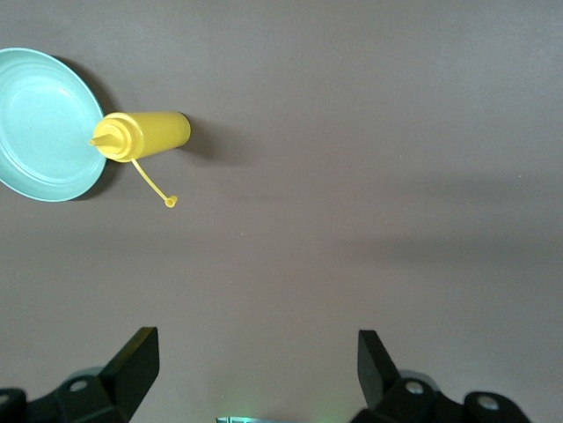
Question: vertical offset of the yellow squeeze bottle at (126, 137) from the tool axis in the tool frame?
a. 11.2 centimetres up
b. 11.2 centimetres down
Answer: a

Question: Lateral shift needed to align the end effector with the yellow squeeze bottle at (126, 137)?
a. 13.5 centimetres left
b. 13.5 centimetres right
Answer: a

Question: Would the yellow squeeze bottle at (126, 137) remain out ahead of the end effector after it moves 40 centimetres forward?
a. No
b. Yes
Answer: a

